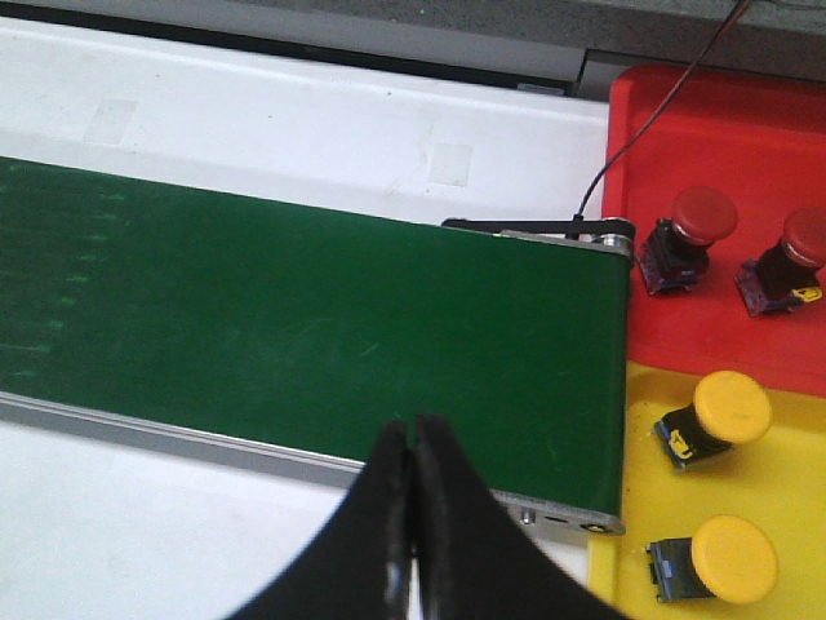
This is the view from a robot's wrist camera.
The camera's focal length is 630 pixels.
Length of the straight line joining the red tray at 744,136 and the red button at 704,213? Reply in plain English.

The distance of the red tray at 744,136 from the red button at 704,213 is about 171 millimeters.

Tell me how wide the red button at 704,213 is. Reply in plain English.

Width-wise, the red button at 704,213 comes in at 36 millimeters.

i need the depth for the red button at 704,213
Reply in plain English.

Seen from the camera, the red button at 704,213 lies at a depth of 372 millimeters.

How far is the yellow button at 732,554 located from the yellow plastic tray at 769,481? Reply in plain English.

The actual distance between the yellow button at 732,554 and the yellow plastic tray at 769,481 is close to 111 millimeters.

